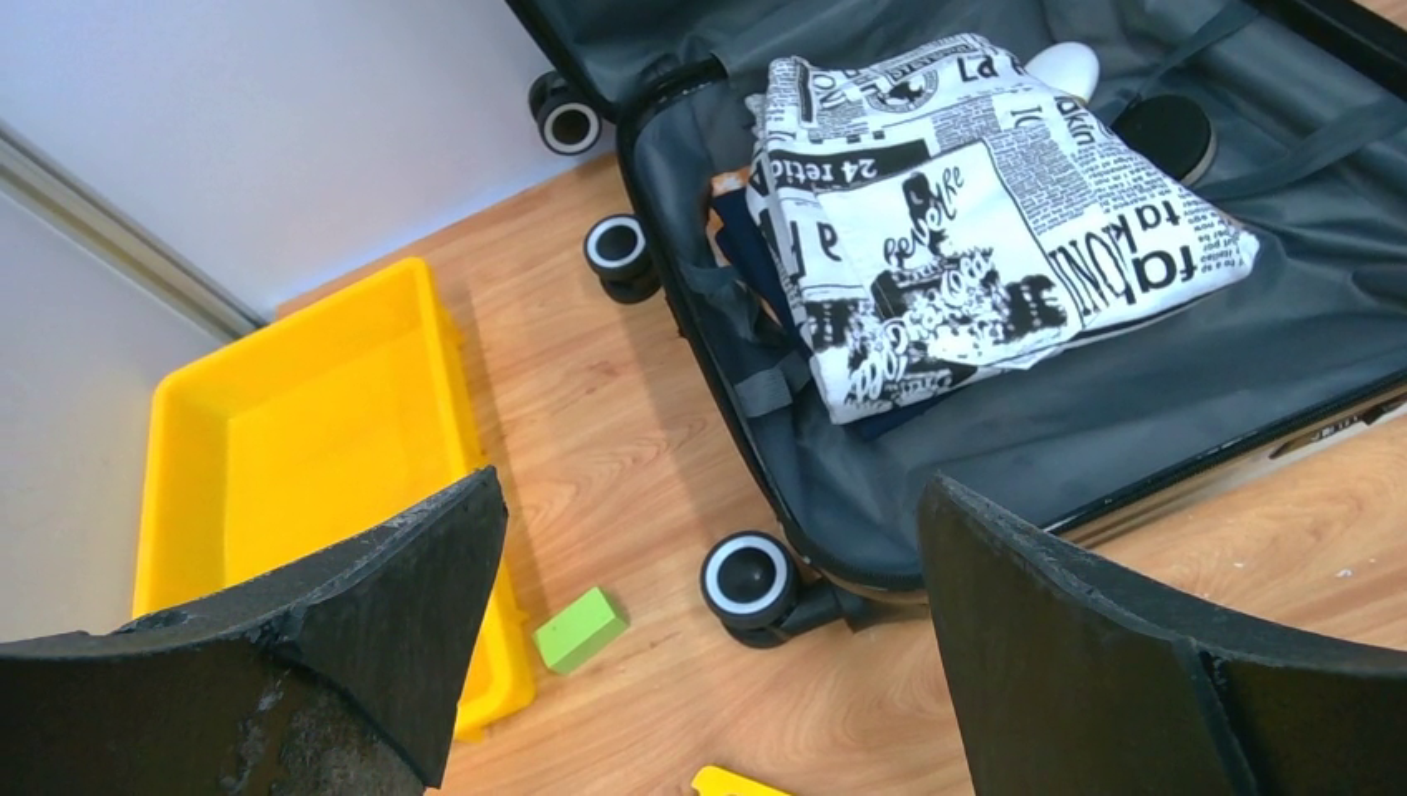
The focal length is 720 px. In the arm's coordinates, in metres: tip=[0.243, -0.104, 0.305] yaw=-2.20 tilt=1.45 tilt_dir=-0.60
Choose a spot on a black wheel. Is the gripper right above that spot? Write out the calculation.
Black wheel: at (749, 581)
Spot straight below the gripper: (854, 711)
Offset right in the picture ≈ -0.045 m
Offset up in the picture ≈ 0.060 m
Picture right, in the arm's axes = (cos(yaw), sin(yaw)) = (cos(-2.20), sin(-2.20)) = (-0.589, -0.808)
Picture up, in the arm's axes = (-sin(yaw), cos(yaw)) = (0.808, -0.589)
Move = offset right × picture right + offset up × picture up = -0.045 × (-0.589, -0.808) + 0.060 × (0.808, -0.589) = (0.075, 0.001) m
Target = tip + move = (0.243, -0.104) + (0.075, 0.001) = (0.318, -0.103) m
Length of the move = √(0.075² + 0.001²) = 0.075 m
Lined up (within 0.02 m)? 0.075 ≥ 0.02, so no
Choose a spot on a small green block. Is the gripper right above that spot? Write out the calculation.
Small green block: at (583, 629)
Spot straight below the gripper: (854, 711)
Offset right in the picture ≈ -0.152 m
Offset up in the picture ≈ 0.047 m
Picture right, in the arm's axes = (cos(yaw), sin(yaw)) = (cos(-2.20), sin(-2.20)) = (-0.589, -0.808)
Picture up, in the arm's axes = (-sin(yaw), cos(yaw)) = (0.808, -0.589)
Move = offset right × picture right + offset up × picture up = -0.152 × (-0.589, -0.808) + 0.047 × (0.808, -0.589) = (0.128, 0.095) m
Target = tip + move = (0.243, -0.104) + (0.128, 0.095) = (0.371, -0.009) m
Length of the move = √(0.128² + 0.095²) = 0.159 m
Lined up (within 0.02 m)? 0.159 ≥ 0.02, so no
